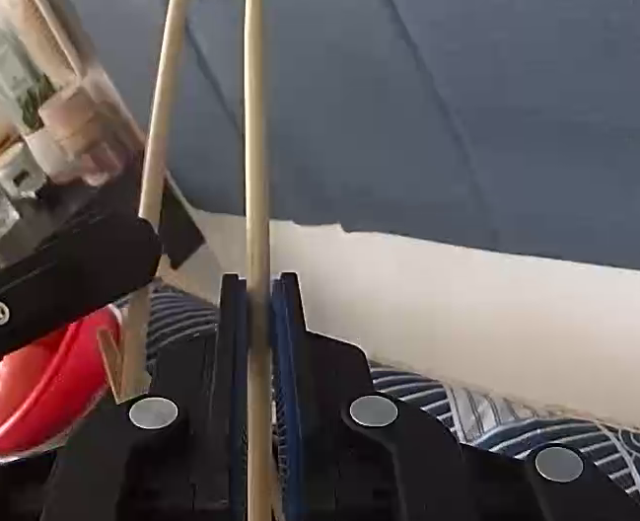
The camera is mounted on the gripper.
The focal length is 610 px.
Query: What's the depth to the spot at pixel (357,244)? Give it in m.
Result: 0.487 m.
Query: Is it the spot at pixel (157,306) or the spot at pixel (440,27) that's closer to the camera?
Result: Looks like the spot at pixel (440,27).
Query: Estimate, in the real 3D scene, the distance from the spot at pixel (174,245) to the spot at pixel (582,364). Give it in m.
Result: My estimate is 0.489 m.
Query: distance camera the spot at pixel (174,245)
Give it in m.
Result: The depth is 0.688 m.
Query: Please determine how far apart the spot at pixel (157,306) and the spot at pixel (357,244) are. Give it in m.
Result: I'd say 0.179 m.
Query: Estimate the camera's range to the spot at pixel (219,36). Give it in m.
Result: Close to 0.411 m.
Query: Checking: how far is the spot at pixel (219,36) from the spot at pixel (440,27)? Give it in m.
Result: I get 0.186 m.
